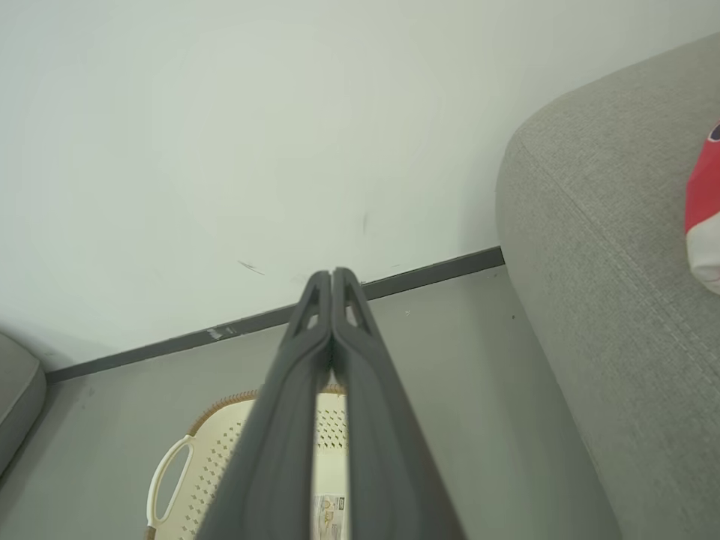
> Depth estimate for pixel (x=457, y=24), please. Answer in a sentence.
The range from the camera to pixel (x=457, y=24) is 45.5 centimeters.
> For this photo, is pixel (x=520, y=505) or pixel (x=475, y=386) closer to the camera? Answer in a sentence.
Of pixel (x=520, y=505) and pixel (x=475, y=386), the one in front from the camera's view is pixel (x=520, y=505).
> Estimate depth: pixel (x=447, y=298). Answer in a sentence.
The depth of pixel (x=447, y=298) is 71.5 centimeters.
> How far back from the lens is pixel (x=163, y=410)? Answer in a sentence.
As far as I can tell, pixel (x=163, y=410) is 76.9 centimeters from the camera.
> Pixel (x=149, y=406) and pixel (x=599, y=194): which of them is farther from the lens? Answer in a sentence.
From the camera's viewpoint, the farther of pixel (x=149, y=406) and pixel (x=599, y=194) is pixel (x=149, y=406).
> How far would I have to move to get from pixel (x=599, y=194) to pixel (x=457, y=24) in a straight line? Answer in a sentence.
The segment joining pixel (x=599, y=194) and pixel (x=457, y=24) has a length of 30.0 centimeters.
